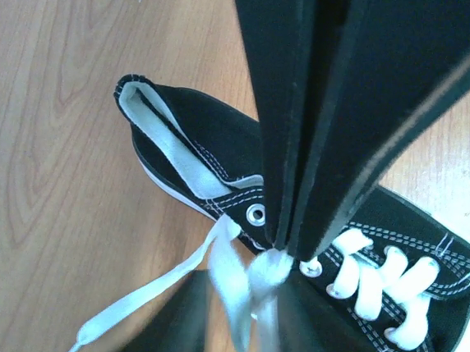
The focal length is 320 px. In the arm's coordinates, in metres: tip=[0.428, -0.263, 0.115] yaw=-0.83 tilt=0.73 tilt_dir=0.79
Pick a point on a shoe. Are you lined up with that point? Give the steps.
Shoe: at (417, 300)
Where the gripper would land, going straight down: (243, 291)
Gap right in the picture ≈ 0.074 m
Gap up in the picture ≈ -0.007 m
Picture right, in the arm's axes = (cos(yaw), sin(yaw)) = (cos(-0.83), sin(-0.83)) = (0.675, -0.738)
Picture up, in the arm's axes = (-sin(yaw), cos(yaw)) = (0.738, 0.675)
Move = gap right × picture right + gap up × picture up = 0.074 × (0.675, -0.738) + (-0.007) × (0.738, 0.675) = (0.045, -0.059) m
New position = tip + move = (0.428, -0.263) + (0.045, -0.059) = (0.473, -0.322) m
Length of the move = √(0.045² + (-0.059)²) = 0.074 m
Lined up (within 0.02 m)? 0.074 ≥ 0.02, so no
